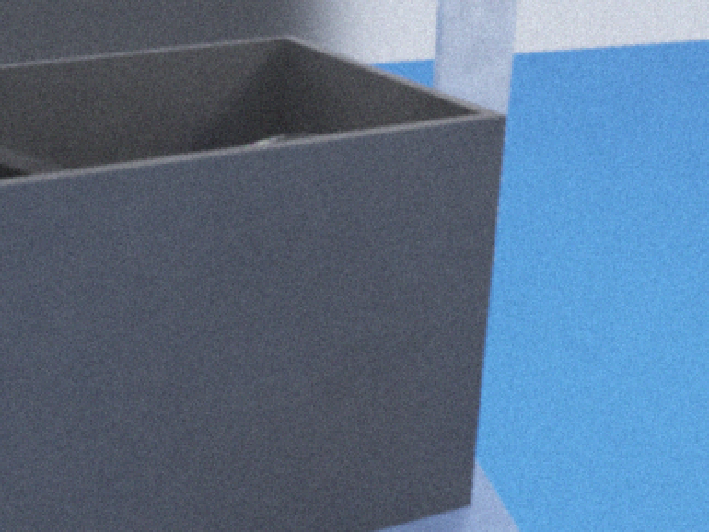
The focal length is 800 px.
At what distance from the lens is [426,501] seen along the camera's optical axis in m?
0.447

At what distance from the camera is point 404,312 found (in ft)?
1.277

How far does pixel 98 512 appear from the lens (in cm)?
35.9

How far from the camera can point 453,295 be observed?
1.307 ft

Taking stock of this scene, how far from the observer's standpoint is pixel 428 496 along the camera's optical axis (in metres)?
0.446

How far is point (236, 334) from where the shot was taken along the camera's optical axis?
0.354 metres

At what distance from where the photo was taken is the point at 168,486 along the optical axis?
371 millimetres

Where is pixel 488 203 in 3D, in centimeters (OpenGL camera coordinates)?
(6.0, 2.9, -38.5)

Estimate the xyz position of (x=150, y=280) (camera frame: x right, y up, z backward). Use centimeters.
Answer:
(-8.5, -0.6, -32.5)

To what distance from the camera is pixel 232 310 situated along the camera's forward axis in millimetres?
348

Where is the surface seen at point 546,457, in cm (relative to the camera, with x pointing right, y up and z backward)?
(34.1, -35.0, -156.2)

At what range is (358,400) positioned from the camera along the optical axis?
0.399 m
